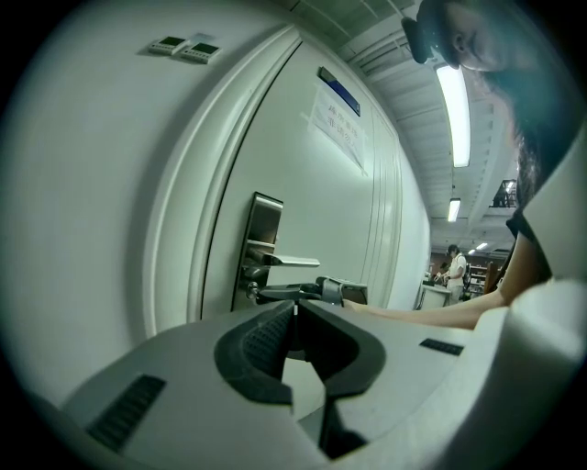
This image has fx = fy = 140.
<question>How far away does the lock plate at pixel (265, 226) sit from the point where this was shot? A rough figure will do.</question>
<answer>28cm</answer>
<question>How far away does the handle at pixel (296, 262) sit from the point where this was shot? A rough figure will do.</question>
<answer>26cm</answer>
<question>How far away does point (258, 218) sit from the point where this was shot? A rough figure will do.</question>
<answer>27cm</answer>
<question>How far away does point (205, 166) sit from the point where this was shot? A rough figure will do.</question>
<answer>21cm</answer>
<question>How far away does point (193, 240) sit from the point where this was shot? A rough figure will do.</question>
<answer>21cm</answer>
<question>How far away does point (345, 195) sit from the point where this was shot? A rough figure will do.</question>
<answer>44cm</answer>
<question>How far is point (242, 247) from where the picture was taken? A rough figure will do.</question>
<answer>26cm</answer>
